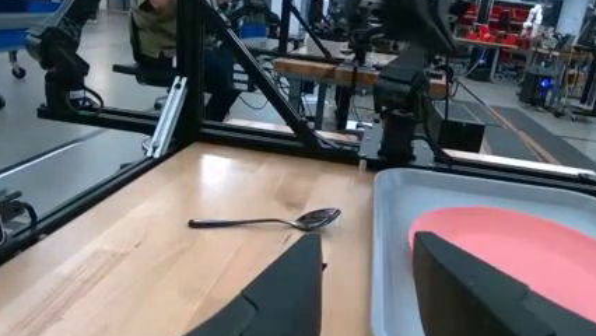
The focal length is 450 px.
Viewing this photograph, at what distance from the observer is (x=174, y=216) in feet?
1.722

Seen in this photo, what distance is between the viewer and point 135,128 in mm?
793

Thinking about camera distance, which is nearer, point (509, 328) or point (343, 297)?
point (509, 328)

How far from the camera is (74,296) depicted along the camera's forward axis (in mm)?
378

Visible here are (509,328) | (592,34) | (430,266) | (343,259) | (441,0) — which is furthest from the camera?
(592,34)

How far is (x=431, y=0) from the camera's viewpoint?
1.698ft

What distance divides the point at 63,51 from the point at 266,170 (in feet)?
1.322

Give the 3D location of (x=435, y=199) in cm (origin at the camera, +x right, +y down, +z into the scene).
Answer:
(19.4, 4.4, 62.8)

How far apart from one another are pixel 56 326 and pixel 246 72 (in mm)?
523

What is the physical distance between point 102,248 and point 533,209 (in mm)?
558

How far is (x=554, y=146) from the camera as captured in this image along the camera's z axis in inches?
136.09

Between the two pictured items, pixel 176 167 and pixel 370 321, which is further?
pixel 176 167

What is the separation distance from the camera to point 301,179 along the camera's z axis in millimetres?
658

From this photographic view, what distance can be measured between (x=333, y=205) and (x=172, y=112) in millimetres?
311

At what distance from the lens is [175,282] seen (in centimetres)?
40.7

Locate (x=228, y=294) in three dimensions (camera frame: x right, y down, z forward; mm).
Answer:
(-59, 109, 395)

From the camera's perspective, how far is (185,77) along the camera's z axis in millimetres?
751

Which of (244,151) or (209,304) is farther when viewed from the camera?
(244,151)

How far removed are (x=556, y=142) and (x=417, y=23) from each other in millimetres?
3680

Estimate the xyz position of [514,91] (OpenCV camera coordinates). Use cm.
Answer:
(239.9, -84.6, 490.0)

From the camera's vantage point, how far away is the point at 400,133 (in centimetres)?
73.6

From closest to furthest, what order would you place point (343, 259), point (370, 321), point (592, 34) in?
point (370, 321) < point (343, 259) < point (592, 34)

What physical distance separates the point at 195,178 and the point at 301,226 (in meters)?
0.189
